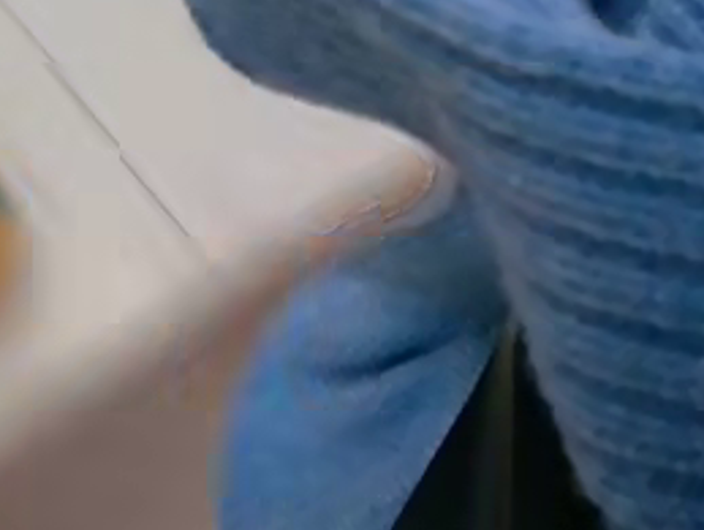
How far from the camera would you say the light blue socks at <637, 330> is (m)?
~0.056 m
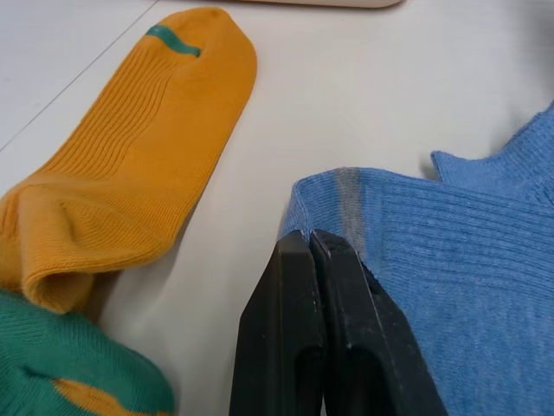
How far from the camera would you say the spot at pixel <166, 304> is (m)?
~0.114 m
